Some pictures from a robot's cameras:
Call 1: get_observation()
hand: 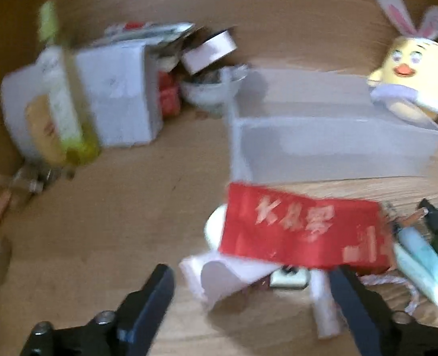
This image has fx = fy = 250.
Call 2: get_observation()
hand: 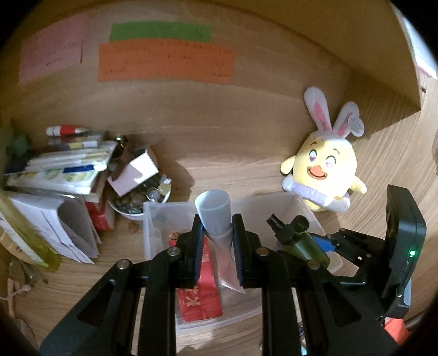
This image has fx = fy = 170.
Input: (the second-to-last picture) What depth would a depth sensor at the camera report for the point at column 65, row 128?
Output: Relative to the camera, the point at column 65, row 128 sits at a depth of 26.1 centimetres.
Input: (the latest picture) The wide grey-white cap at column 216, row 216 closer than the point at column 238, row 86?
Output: Yes
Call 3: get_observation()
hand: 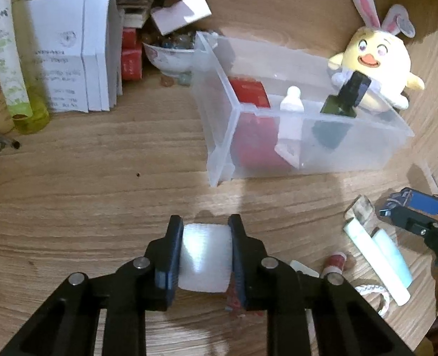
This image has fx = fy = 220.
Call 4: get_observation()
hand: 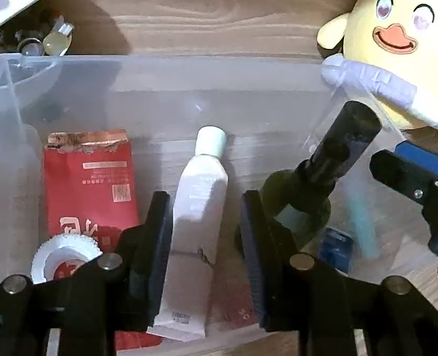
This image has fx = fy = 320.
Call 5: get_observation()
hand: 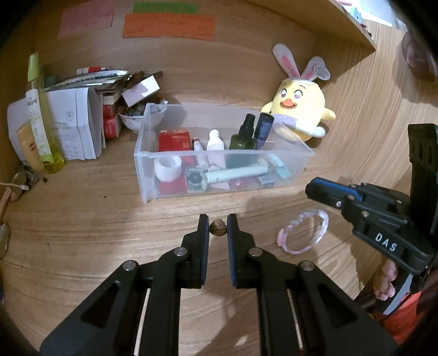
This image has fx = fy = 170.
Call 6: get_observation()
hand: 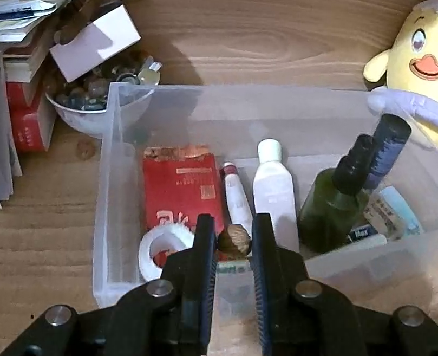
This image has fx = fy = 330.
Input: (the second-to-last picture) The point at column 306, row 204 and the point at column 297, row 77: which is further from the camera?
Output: Comparing the point at column 297, row 77 and the point at column 306, row 204, the more distant object is the point at column 297, row 77.
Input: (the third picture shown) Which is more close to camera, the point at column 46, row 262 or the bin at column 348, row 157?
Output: Comparing how far the point at column 46, row 262 and the bin at column 348, row 157 are from the camera, the nearer is the point at column 46, row 262.
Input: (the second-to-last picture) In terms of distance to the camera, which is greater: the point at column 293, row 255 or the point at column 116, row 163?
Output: Given the point at column 293, row 255 and the point at column 116, row 163, the farther one from the lens is the point at column 116, row 163.
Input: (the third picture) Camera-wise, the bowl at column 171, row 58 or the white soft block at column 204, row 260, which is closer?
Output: Comparing the bowl at column 171, row 58 with the white soft block at column 204, row 260, the nearer to the camera is the white soft block.
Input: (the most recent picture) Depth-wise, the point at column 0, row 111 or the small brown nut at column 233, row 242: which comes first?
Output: Comparing the point at column 0, row 111 and the small brown nut at column 233, row 242, the smaller distance from the camera belongs to the small brown nut at column 233, row 242.
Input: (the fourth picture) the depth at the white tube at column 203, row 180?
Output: The white tube at column 203, row 180 lies at roughly 20.8 centimetres from the camera.
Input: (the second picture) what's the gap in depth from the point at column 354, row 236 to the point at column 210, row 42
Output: Compared with the point at column 354, row 236, the point at column 210, row 42 is farther from the lens by 3.6 centimetres.
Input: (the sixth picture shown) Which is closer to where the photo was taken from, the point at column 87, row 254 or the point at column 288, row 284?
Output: Of the two, the point at column 87, row 254 and the point at column 288, row 284, the one nearest the camera is the point at column 288, row 284.
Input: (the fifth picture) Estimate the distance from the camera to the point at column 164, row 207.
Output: The picture puts the point at column 164, row 207 at a depth of 20.8 centimetres.
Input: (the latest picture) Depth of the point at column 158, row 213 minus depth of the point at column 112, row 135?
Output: Along the viewing axis, the point at column 158, row 213 lies beyond the point at column 112, row 135 by 3.5 centimetres.
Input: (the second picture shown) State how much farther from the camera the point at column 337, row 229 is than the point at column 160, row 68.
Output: The distance from the camera to the point at column 337, row 229 exceeds that to the point at column 160, row 68 by 13.2 centimetres.
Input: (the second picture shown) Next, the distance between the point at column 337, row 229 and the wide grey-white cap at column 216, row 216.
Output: Measured point to point, the point at column 337, row 229 and the wide grey-white cap at column 216, row 216 are 38.8 centimetres apart.
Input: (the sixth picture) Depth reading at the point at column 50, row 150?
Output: The camera's distance to the point at column 50, row 150 comes out to 28.5 centimetres.
